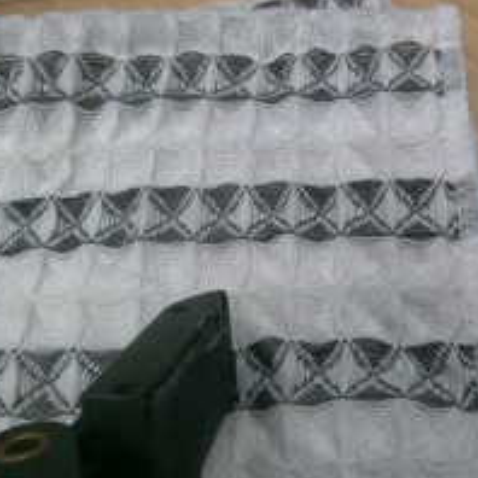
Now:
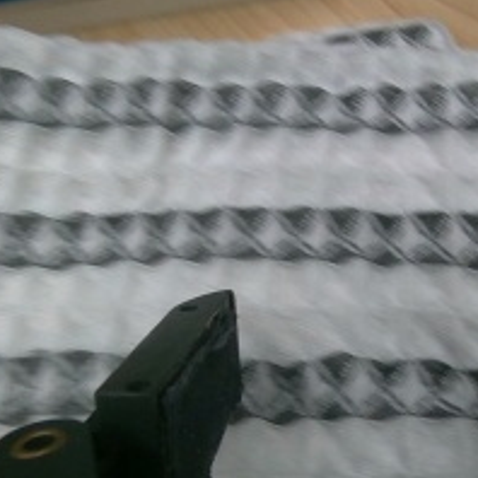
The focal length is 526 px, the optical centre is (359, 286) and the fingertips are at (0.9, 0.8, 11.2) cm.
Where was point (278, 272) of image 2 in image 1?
[201, 254]
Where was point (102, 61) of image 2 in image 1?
[4, 35]
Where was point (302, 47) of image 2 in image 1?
[225, 13]
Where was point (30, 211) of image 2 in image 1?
out of view
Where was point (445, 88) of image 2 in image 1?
[378, 49]
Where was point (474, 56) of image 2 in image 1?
[409, 15]
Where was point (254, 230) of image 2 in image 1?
[176, 211]
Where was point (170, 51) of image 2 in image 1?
[80, 22]
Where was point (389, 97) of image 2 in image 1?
[320, 63]
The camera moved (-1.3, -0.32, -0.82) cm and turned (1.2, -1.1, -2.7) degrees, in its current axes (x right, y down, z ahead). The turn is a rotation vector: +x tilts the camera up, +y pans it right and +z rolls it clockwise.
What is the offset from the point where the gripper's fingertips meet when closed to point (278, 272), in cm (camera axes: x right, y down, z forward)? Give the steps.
In image 1: (201, 254)
Lens distortion: small
With the camera's turn undone = (201, 254) rotated by (-1.2, 1.1, 2.7) degrees = (214, 258)
Parallax in x = 214 - 278 = -64 px
Pixels from centre = 214 - 359 = -145 px
Depth = (focal length × move right - pixels from centre × move ahead) / parallax = (526 × (-1.3) - (-145) × (-0.82)) / (-64) = (-683.8 - 118.9) / (-64) = -802.7 / (-64) = 12.5 cm
Right of the camera = (x - centre x) × depth / focal length = (278 - 359) × 12.5 / 526 = -1.9 cm
Down from the camera = (y - centre y) × depth / focal length = (272 - 286) × 12.5 / 526 = -0.3 cm
From the fingertips = (right, down, depth) - fingertips = (-1.9, -0.3, 12.5) - (0.9, 0.8, 11.2) = (-2.8, -1.1, 1.3) cm
Between the fingers? no
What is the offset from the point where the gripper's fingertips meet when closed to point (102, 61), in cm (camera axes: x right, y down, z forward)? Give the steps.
In image 1: (4, 35)
Lens distortion: small
With the camera's turn undone = (4, 35) rotated by (-1.2, 1.1, 2.7) degrees = (34, 36)
Parallax in x = 34 - 102 = -68 px
Pixels from centre = 34 - 359 = -325 px
Depth = (focal length × move right - pixels from centre × move ahead) / parallax = (526 × (-1.3) - (-325) × (-0.82)) / (-68) = (-683.8 - 266.5) / (-68) = -950.3 / (-68) = 14.0 cm
Right of the camera = (x - centre x) × depth / focal length = (102 - 359) × 14.0 / 526 = -6.8 cm
Down from the camera = (y - centre y) × depth / focal length = (61 - 286) × 14.0 / 526 = -6.0 cm
From the fingertips = (right, down, depth) - fingertips = (-6.8, -6.0, 14.0) - (0.9, 0.8, 11.2) = (-7.7, -6.8, 2.8) cm
Between the fingers? no
